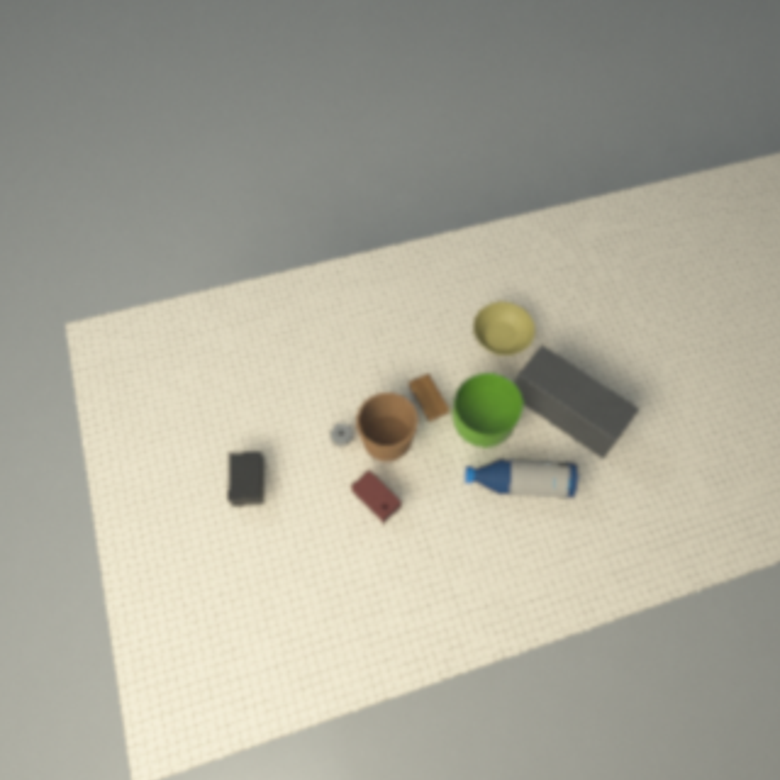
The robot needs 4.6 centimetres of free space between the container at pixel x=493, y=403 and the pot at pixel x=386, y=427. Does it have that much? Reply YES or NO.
YES
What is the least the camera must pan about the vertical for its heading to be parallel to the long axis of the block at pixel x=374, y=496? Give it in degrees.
42
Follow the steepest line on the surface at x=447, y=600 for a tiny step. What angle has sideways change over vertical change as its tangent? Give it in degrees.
90
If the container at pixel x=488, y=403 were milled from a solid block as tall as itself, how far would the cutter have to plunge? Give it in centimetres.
5.8
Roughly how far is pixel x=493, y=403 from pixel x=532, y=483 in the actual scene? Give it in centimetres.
18.4
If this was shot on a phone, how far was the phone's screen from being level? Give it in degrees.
26
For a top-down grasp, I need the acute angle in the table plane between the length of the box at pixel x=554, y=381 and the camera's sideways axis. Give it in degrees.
39
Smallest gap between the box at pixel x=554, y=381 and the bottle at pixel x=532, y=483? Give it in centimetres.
5.2
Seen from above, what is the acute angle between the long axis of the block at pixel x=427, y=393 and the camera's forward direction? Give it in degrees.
24
